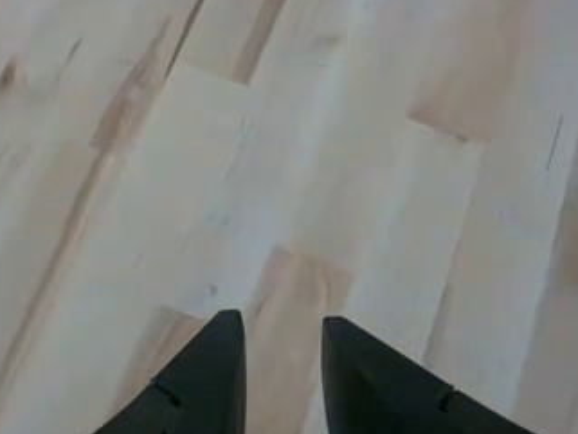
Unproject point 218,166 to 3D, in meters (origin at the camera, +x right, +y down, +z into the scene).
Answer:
(-0.037, -0.026, 0.305)

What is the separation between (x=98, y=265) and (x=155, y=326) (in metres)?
0.043

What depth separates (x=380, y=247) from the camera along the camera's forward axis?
0.981ft

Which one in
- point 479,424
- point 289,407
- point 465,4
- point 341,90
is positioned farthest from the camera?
point 465,4

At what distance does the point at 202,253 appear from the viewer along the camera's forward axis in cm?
29.0

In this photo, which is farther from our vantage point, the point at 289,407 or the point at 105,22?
the point at 105,22

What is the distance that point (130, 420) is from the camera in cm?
6.3

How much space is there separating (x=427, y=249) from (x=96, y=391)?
0.580 feet

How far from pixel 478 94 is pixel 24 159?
0.811 ft

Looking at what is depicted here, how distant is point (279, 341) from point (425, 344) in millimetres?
70

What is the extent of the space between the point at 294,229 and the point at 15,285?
0.142 meters

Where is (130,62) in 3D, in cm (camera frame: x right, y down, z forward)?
(-8.9, -8.6, 32.1)

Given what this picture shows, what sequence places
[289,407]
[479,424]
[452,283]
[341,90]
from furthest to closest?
[341,90] > [452,283] > [289,407] > [479,424]

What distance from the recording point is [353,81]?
0.327 m

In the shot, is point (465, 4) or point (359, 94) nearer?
point (359, 94)

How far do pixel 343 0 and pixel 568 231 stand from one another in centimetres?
17.6

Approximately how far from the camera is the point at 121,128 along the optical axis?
308 millimetres

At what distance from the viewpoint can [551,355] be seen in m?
0.289

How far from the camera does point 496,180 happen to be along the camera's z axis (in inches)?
12.43

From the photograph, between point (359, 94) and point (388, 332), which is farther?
point (359, 94)

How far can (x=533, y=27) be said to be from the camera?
34.7 centimetres

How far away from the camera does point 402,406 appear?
0.071 metres

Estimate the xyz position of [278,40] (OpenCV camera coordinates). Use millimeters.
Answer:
(-7, -99, 332)
